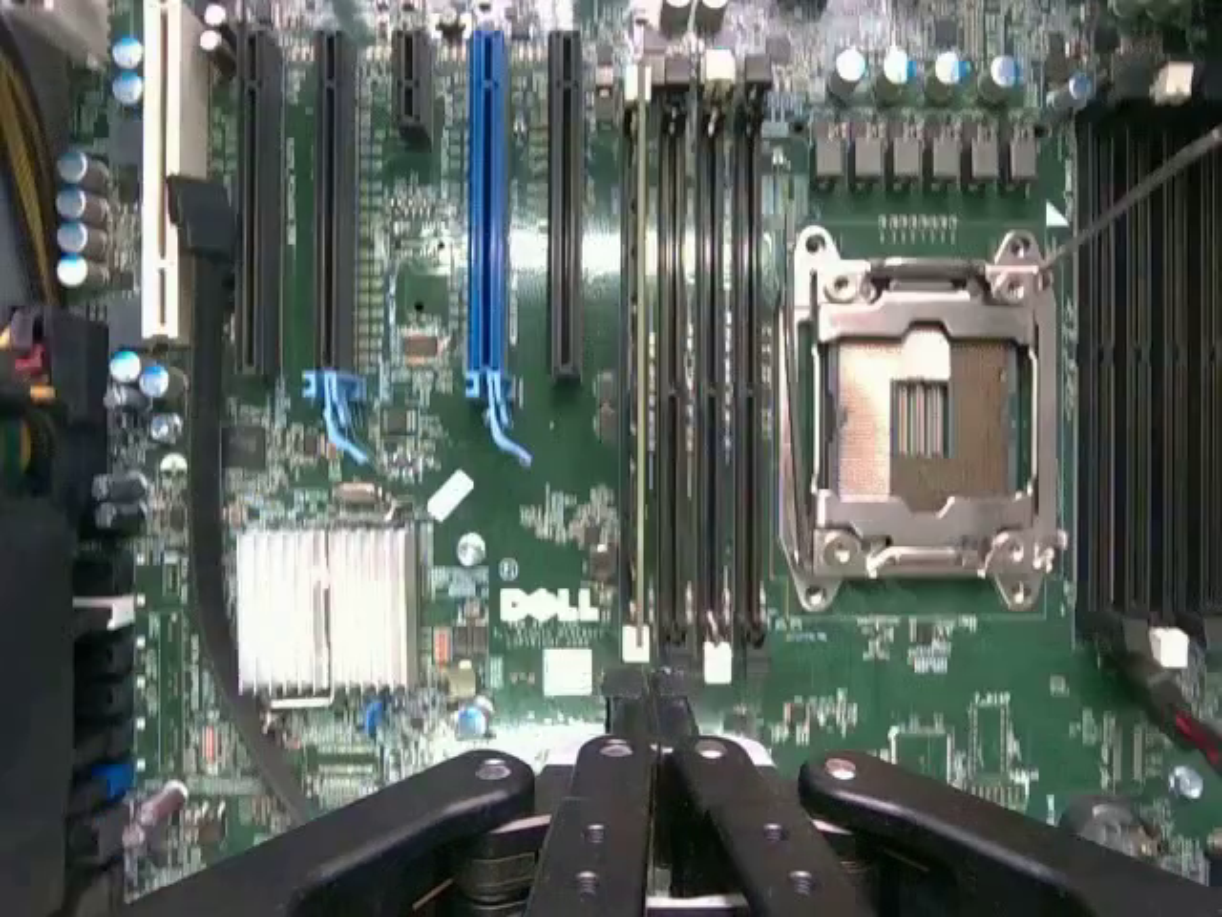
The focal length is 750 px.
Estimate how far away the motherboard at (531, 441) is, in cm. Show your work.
Real size: about 26.3 cm
Edge pixels: (112, 448), (1078, 433)
Apparent size = sqrt((1078 - 112)^2 + (448 - 433)^2) = 966 px
Distance from the camera = focal length * real size / apparent size = 750 * 26.3 / 966 = 20.4 cm
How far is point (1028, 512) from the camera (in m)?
0.199
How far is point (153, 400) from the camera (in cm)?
20.1
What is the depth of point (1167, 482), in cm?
20.1
